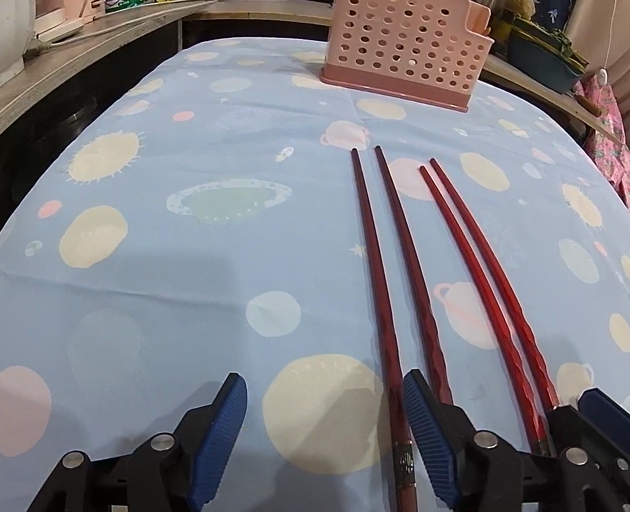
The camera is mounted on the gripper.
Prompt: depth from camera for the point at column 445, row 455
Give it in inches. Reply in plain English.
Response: From the viewpoint of this photo, the point at column 445, row 455 is 3 inches away.

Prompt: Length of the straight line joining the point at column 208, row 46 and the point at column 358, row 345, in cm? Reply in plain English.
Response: From the point at column 208, row 46 to the point at column 358, row 345 it is 50 centimetres.

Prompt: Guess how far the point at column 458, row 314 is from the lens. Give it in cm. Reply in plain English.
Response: The estimated depth of the point at column 458, row 314 from the camera is 16 centimetres.

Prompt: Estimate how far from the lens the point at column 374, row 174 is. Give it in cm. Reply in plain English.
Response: Measured from the camera, the point at column 374, row 174 is 22 centimetres away.

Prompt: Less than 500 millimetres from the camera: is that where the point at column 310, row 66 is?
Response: Yes.

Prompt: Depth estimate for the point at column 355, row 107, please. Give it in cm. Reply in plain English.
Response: Seen from the camera, the point at column 355, row 107 lies at a depth of 29 centimetres.

